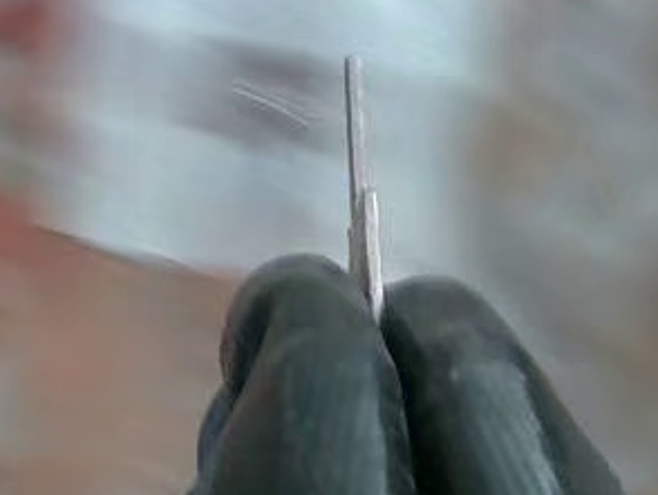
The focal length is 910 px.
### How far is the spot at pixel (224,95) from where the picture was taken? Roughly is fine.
0.25 metres or so.

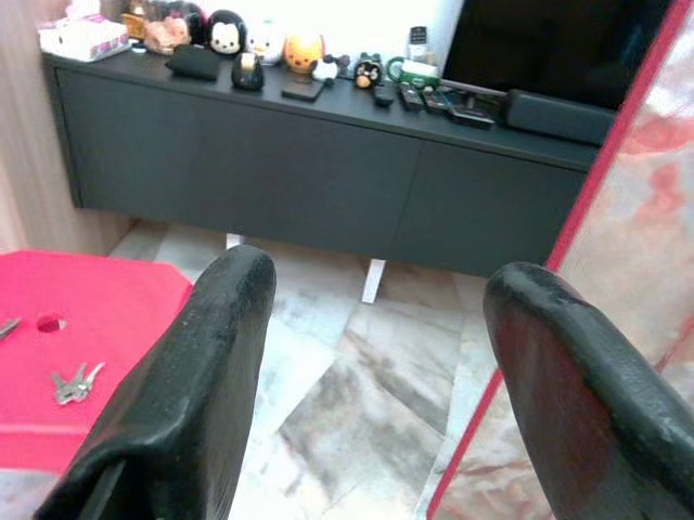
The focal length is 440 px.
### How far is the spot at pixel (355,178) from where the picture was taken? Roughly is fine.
0.97 metres or so.

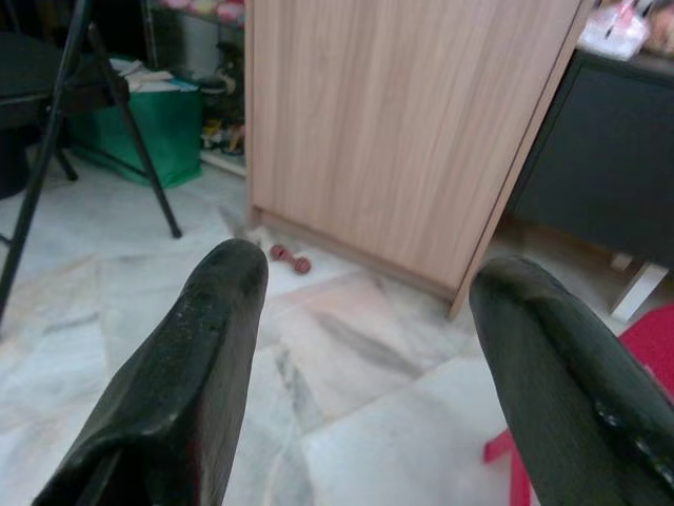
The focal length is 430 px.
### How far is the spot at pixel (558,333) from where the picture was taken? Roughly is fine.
0.07 metres or so.

